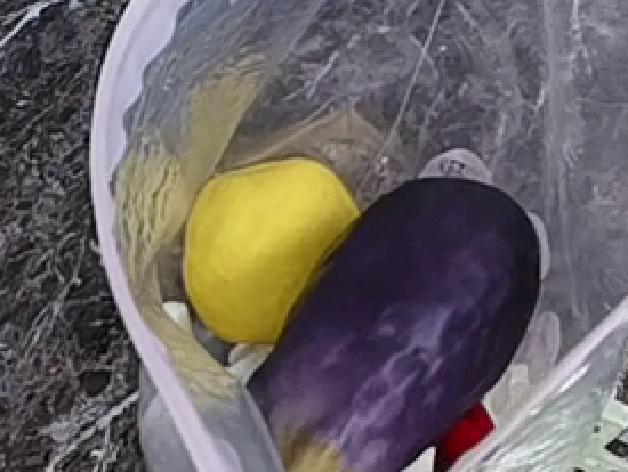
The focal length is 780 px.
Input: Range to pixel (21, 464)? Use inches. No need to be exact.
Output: 15 inches
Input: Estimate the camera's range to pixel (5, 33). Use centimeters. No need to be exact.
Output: 51 centimeters
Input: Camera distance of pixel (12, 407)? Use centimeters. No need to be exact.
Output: 39 centimeters
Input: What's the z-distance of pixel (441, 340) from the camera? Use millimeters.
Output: 220 millimeters
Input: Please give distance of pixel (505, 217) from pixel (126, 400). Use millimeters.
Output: 242 millimeters
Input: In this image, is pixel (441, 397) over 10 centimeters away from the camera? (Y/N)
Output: Y
